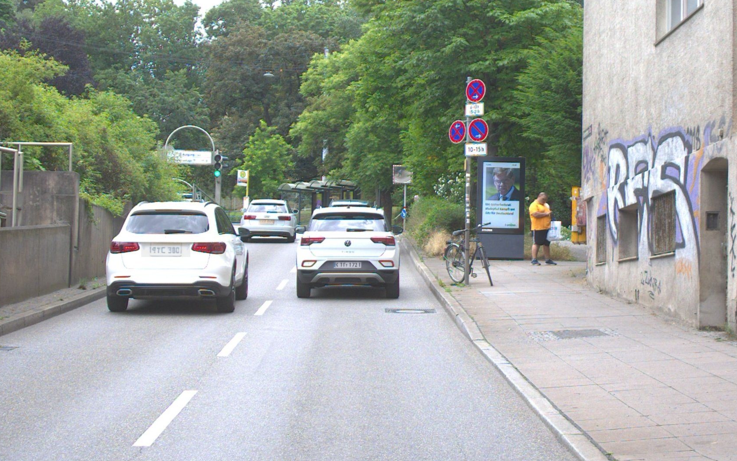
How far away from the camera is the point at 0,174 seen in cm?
2518

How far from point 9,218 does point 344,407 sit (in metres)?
10.2

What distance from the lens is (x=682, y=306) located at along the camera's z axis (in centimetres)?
1887

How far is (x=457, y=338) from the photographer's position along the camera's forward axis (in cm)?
1836

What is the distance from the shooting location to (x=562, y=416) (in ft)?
36.4

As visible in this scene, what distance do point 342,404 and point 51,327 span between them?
316 inches

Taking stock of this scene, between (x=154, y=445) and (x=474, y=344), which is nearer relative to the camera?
(x=154, y=445)

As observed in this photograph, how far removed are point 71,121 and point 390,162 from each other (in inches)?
1962

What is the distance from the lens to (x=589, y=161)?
30.6m

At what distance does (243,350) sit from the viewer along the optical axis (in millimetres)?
16472

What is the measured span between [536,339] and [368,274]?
719 cm

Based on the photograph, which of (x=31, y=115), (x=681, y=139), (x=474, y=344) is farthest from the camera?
(x=31, y=115)

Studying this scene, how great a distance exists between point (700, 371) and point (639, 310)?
690 centimetres

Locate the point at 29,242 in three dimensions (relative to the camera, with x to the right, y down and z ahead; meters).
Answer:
(-4.71, 0.17, 20.69)

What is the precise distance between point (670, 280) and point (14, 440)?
11.5 meters

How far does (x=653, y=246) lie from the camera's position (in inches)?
813

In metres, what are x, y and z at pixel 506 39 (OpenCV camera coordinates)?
(3.52, -4.84, 37.97)

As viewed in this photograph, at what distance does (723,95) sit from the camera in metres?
17.1

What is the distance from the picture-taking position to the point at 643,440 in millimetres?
9765

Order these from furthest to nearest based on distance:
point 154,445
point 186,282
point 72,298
1. point 72,298
2. point 186,282
3. point 154,445

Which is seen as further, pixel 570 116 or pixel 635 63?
pixel 570 116

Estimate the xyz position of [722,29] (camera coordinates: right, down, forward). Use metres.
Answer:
(4.08, -2.30, 17.12)

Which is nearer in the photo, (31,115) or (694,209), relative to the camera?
(694,209)
